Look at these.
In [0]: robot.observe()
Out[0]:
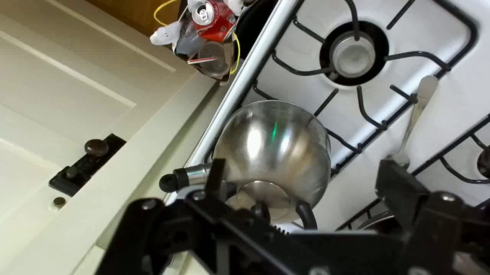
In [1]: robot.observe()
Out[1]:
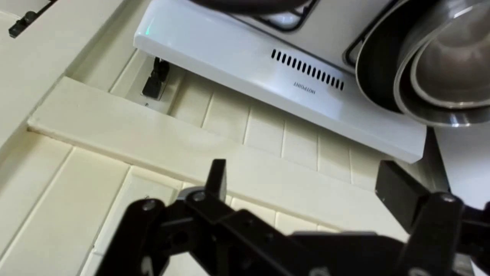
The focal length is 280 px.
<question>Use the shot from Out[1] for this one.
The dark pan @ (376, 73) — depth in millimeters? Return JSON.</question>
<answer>{"answer_mm": 488}</answer>
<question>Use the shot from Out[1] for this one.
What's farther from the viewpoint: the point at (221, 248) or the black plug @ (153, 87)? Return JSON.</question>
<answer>{"answer": "black plug @ (153, 87)"}</answer>
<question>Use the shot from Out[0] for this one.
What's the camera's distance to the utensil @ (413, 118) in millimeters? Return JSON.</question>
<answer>{"answer_mm": 444}</answer>
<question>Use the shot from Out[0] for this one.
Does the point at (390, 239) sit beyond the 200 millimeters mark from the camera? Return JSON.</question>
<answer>{"answer": false}</answer>
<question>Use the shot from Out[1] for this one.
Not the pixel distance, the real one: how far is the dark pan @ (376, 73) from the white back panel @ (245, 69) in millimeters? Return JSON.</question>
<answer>{"answer_mm": 229}</answer>
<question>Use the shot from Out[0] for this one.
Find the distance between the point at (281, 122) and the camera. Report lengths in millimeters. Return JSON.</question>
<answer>{"answer_mm": 428}</answer>
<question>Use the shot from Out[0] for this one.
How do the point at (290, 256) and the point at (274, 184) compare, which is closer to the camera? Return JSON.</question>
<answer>{"answer": "point at (290, 256)"}</answer>
